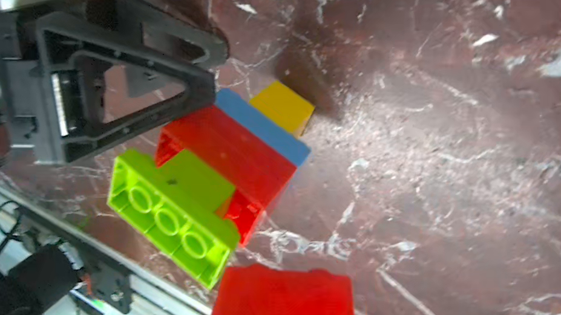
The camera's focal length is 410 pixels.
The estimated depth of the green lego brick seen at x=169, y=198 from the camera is 17 centimetres.
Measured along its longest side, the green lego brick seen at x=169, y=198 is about 6 centimetres.
